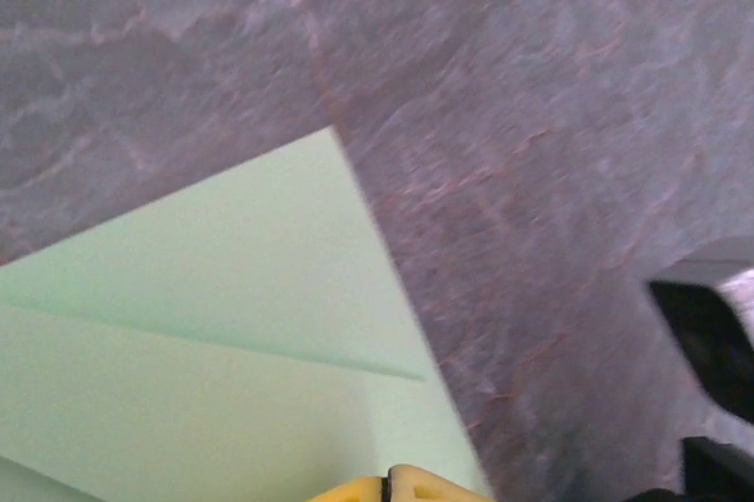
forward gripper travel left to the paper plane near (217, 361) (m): 0.010
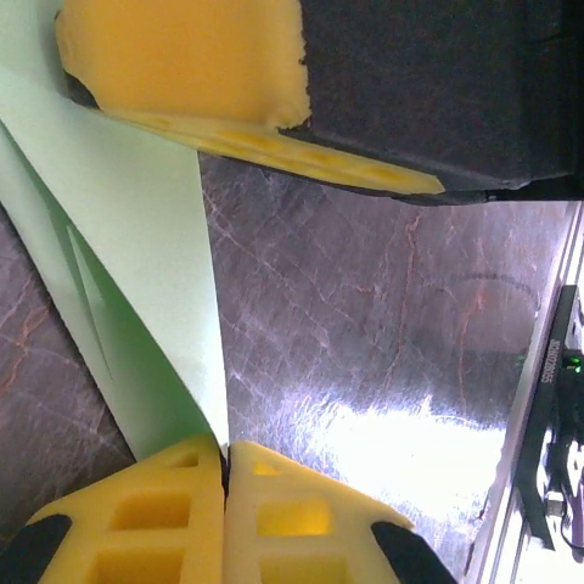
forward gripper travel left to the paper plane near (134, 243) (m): 0.011
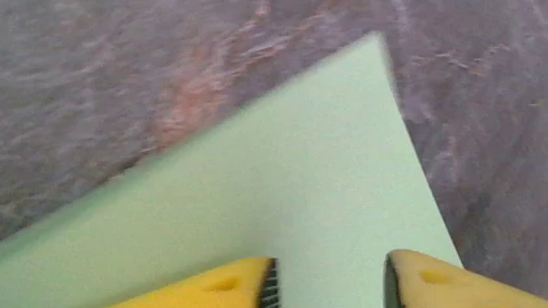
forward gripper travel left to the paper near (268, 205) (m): 0.011
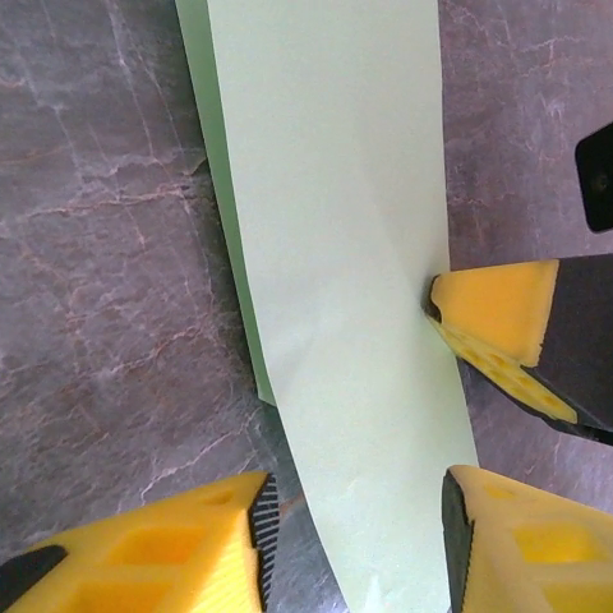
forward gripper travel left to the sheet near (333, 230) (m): 0.064
